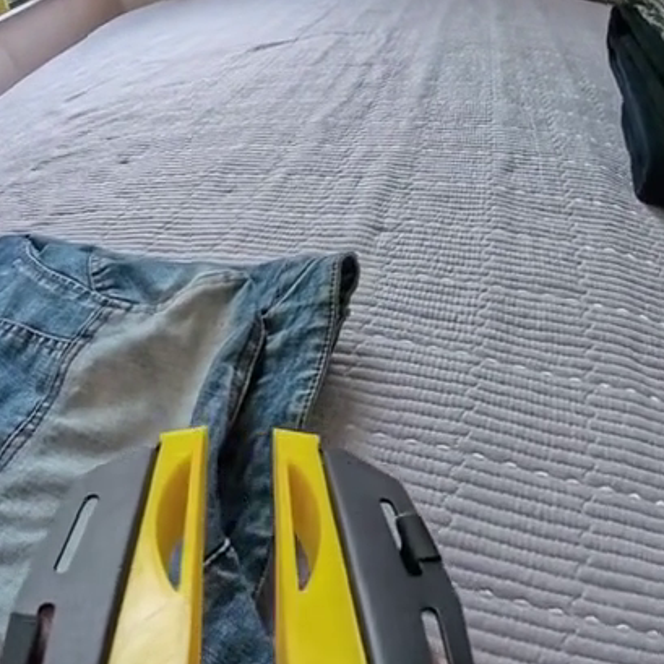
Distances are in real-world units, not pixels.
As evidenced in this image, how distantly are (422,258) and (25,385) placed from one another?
283 mm

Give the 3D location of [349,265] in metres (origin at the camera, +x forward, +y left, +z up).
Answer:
(0.274, -0.011, 0.039)

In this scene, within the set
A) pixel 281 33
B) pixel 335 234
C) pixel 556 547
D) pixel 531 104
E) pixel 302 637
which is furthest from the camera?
pixel 281 33

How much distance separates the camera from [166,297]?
26.9 centimetres

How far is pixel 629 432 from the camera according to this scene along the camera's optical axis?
0.232m

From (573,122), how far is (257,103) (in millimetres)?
406

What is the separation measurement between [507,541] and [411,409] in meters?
0.088

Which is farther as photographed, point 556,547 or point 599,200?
point 599,200

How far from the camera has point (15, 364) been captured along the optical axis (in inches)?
9.16

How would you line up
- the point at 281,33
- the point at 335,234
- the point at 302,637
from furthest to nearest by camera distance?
the point at 281,33, the point at 335,234, the point at 302,637

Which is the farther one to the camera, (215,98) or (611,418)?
(215,98)

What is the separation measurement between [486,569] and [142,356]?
0.210 meters

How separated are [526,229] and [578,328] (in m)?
0.107

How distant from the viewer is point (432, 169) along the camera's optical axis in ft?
1.429

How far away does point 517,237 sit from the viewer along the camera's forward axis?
1.155 ft

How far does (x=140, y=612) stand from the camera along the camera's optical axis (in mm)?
59

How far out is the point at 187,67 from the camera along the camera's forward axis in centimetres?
83.4

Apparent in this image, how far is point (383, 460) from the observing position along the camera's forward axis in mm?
234

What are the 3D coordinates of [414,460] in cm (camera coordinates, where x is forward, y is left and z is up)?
(23.3, -4.5, -6.5)

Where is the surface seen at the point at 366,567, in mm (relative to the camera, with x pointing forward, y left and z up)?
(75, -7, -41)

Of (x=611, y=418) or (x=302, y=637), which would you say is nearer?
(x=302, y=637)

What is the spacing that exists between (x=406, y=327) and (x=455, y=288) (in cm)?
5.2

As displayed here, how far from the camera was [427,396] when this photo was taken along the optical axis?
0.853 feet
